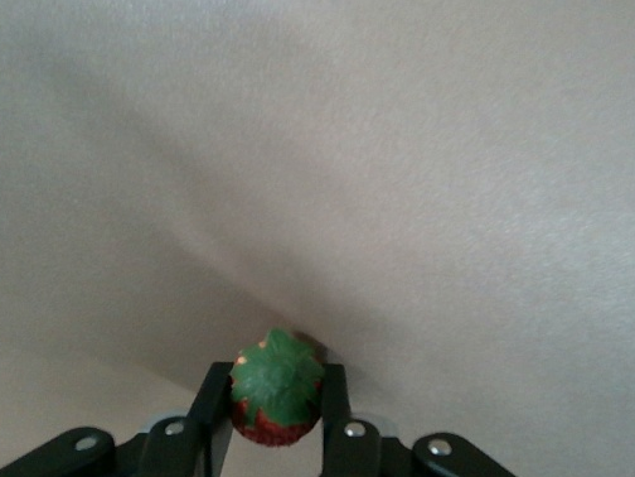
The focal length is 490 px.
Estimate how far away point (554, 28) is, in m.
0.137
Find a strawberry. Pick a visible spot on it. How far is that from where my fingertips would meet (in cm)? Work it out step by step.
Where the fingertips would meet: at (276, 411), depth ~ 16.4 cm
Strawberry: at (276, 375), depth ~ 13.7 cm
Ahead = object depth - fingertip depth = 13.7 - 16.4 = -2.7 cm
Right of the fingertips ~ 0.2 cm
Down from the fingertips ~ -2.0 cm
Total distance = sqrt(ahead**2 + right**2 + down**2) = sqrt((-2.7)**2 + 0.2**2 + (-2.0)**2) = 3.4 cm
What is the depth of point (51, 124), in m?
0.150
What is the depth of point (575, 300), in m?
0.150
